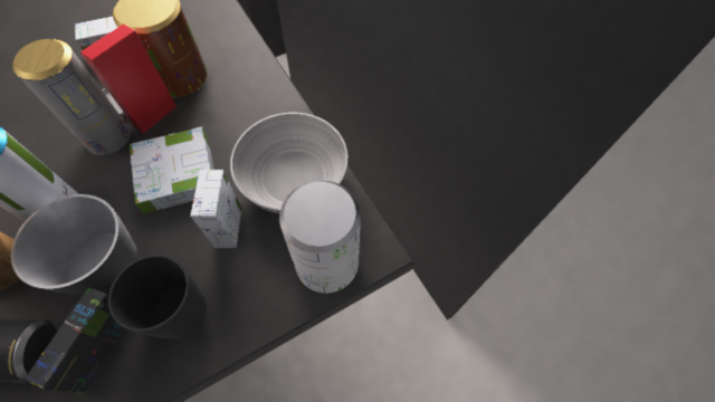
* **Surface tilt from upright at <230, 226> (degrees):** 0
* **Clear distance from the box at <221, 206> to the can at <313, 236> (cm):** 6.7
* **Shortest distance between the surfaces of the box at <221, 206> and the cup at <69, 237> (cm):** 7.0
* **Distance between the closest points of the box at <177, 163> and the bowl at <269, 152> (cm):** 2.7
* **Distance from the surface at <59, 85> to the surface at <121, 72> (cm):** 6.3
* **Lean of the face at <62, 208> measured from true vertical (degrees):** 7
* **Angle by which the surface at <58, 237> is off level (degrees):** 80
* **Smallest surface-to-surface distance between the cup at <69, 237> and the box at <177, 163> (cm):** 2.5
